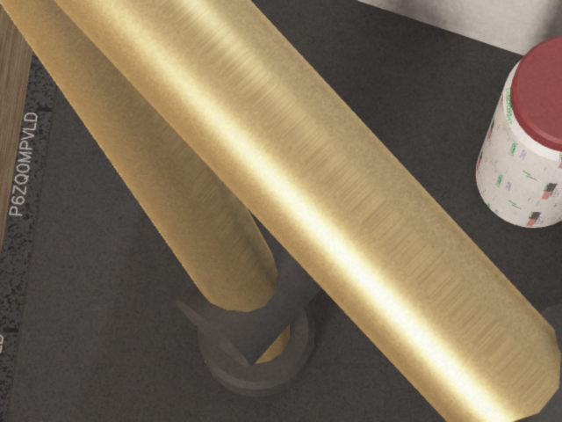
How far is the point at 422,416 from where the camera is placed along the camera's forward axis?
0.804 metres

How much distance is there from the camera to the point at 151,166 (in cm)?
54.3

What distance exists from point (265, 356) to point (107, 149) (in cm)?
26.4

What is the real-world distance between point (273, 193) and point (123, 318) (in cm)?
48.2

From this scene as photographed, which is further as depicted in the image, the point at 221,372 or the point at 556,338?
the point at 221,372

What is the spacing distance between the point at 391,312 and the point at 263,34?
8.7cm

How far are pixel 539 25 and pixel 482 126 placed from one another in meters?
0.078

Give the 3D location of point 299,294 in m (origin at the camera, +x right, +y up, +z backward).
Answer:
(0.010, -0.045, -0.686)

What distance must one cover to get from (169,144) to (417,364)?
20.4cm

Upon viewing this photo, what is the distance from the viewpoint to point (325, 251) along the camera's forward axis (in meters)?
0.363

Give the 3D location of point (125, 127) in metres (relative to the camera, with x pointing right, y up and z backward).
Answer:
(-0.063, 0.034, -0.516)

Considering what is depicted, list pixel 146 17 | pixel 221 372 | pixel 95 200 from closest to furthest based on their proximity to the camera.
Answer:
1. pixel 146 17
2. pixel 221 372
3. pixel 95 200

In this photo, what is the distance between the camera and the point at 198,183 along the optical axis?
0.568m

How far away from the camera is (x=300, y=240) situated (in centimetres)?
36.5

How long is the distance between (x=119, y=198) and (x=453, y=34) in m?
0.257

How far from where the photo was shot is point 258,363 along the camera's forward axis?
781 millimetres

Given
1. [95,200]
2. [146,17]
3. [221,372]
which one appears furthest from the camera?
[95,200]

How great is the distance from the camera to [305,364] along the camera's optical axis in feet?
2.587

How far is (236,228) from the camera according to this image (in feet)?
2.014

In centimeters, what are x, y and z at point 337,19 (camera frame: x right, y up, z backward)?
(4.0, 13.4, -89.0)

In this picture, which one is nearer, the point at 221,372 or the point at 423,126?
the point at 221,372

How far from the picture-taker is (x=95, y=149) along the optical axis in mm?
864
